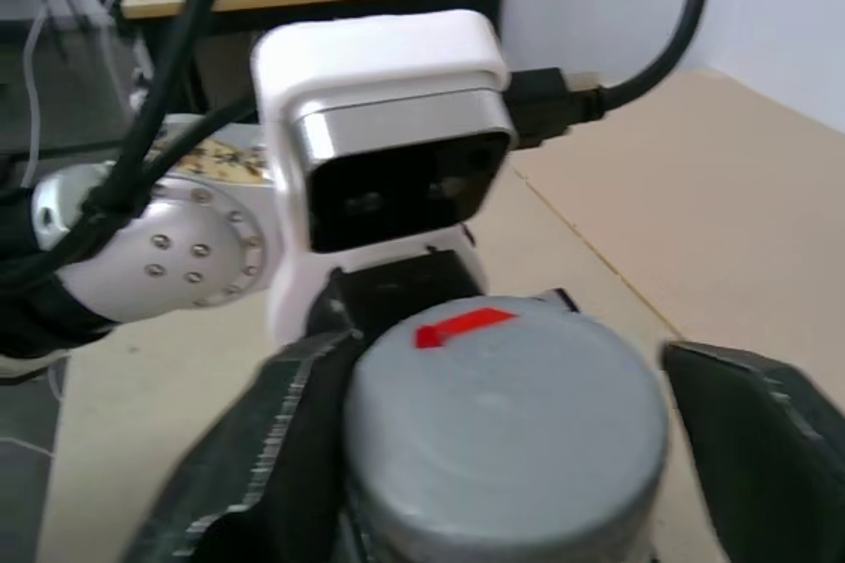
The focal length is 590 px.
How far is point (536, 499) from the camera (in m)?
0.076
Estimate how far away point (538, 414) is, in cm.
8.7
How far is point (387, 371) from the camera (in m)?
0.094
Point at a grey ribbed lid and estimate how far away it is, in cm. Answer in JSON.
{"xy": [502, 418], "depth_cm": 8.6}
